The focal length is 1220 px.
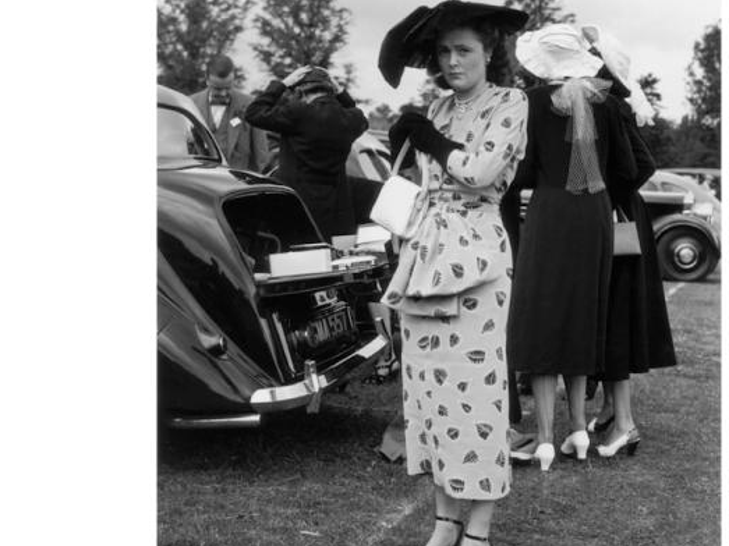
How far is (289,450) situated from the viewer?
4699 millimetres

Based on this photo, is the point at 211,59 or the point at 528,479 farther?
the point at 528,479

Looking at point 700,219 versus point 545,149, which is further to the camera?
point 700,219

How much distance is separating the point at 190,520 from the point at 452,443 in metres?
0.90

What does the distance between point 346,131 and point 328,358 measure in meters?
1.32

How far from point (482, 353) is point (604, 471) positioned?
1647 mm

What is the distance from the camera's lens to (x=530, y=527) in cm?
398

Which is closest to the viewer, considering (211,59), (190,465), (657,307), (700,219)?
(211,59)

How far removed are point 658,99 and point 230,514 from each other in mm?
2199

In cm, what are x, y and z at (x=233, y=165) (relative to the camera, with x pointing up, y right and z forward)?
(52, -63, 589)

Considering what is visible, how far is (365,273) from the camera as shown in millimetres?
4927

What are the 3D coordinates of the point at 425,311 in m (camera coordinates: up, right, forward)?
(-0.11, 0.17, 3.39)

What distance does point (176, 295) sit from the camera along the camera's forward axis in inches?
171

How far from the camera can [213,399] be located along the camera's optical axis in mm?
4401

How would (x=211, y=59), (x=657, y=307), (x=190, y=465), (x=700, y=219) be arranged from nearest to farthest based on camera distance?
(x=211, y=59)
(x=190, y=465)
(x=657, y=307)
(x=700, y=219)

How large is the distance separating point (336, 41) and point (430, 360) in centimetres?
100

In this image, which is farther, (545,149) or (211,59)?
(545,149)

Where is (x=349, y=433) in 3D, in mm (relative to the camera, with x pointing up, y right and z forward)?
(-662, -63, 5014)

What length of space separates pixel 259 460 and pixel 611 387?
1.66m

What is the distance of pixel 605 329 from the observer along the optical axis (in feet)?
16.6

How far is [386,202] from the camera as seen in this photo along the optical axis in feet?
11.6

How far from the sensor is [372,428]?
513 cm

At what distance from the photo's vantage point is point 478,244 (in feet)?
11.0
